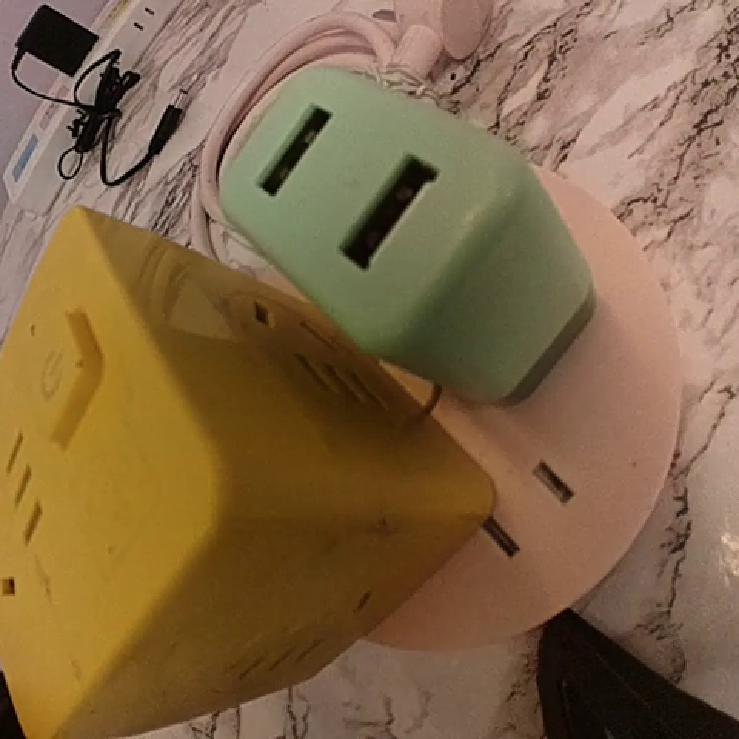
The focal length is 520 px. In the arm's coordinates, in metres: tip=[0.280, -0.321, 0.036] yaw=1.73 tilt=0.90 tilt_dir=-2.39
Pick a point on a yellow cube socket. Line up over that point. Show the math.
Yellow cube socket: pixel (208, 493)
Where the gripper would land: (396, 623)
Error right in the image ≈ 0.032 m, after correcting for the viewing angle (in raw pixels, the point is left of the landing spot)
Error up in the image ≈ 0.028 m
Image right, in the arm's axes = (cos(yaw), sin(yaw)) = (cos(1.73), sin(1.73)) = (-0.159, 0.987)
Image up, in the arm's axes = (-sin(yaw), cos(yaw)) = (-0.987, -0.159)
Move = error right * image right + error up * image up = 0.032 * (-0.159, 0.987) + 0.028 * (-0.987, -0.159) = (-0.033, 0.027) m
New position = tip + move = (0.280, -0.321) + (-0.033, 0.027) = (0.247, -0.294) m
Length of the move = sqrt((-0.033)^2 + 0.027^2) = 0.043 m
Lined up already (within 0.02 m)? 0.043 >= 0.02, so no
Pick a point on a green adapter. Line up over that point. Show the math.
Green adapter: pixel (404, 216)
Where the gripper would land: (396, 623)
Error right in the image ≈ 0.044 m
Error up in the image ≈ 0.054 m
Image right, in the arm's axes = (cos(yaw), sin(yaw)) = (cos(1.73), sin(1.73)) = (-0.159, 0.987)
Image up, in the arm's axes = (-sin(yaw), cos(yaw)) = (-0.987, -0.159)
Move = error right * image right + error up * image up = 0.044 * (-0.159, 0.987) + 0.054 * (-0.987, -0.159) = (-0.060, 0.035) m
New position = tip + move = (0.280, -0.321) + (-0.060, 0.035) = (0.220, -0.286) m
Length of the move = sqrt((-0.060)^2 + 0.035^2) = 0.069 m
Lined up already (within 0.02 m)? 0.069 >= 0.02, so no
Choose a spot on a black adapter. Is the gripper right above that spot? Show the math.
Black adapter: pixel (54, 39)
Where the gripper would land: (396, 623)
Error right in the image ≈ -0.196 m
Error up in the image ≈ 0.328 m
Image right, in the arm's axes = (cos(yaw), sin(yaw)) = (cos(1.73), sin(1.73)) = (-0.159, 0.987)
Image up, in the arm's axes = (-sin(yaw), cos(yaw)) = (-0.987, -0.159)
Move = error right * image right + error up * image up = -0.196 * (-0.159, 0.987) + 0.328 * (-0.987, -0.159) = (-0.293, -0.246) m
New position = tip + move = (0.280, -0.321) + (-0.293, -0.246) = (-0.013, -0.567) m
Length of the move = sqrt((-0.293)^2 + (-0.246)^2) = 0.383 m
Lined up (within 0.02 m)? 0.383 >= 0.02, so no
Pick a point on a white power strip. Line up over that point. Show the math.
White power strip: pixel (130, 23)
Where the gripper would land: (396, 623)
Error right in the image ≈ -0.154 m
Error up in the image ≈ 0.334 m
Image right, in the arm's axes = (cos(yaw), sin(yaw)) = (cos(1.73), sin(1.73)) = (-0.159, 0.987)
Image up, in the arm's axes = (-sin(yaw), cos(yaw)) = (-0.987, -0.159)
Move = error right * image right + error up * image up = -0.154 * (-0.159, 0.987) + 0.334 * (-0.987, -0.159) = (-0.305, -0.205) m
New position = tip + move = (0.280, -0.321) + (-0.305, -0.205) = (-0.025, -0.526) m
Length of the move = sqrt((-0.305)^2 + (-0.205)^2) = 0.367 m
Lined up already (within 0.02 m)? 0.367 >= 0.02, so no
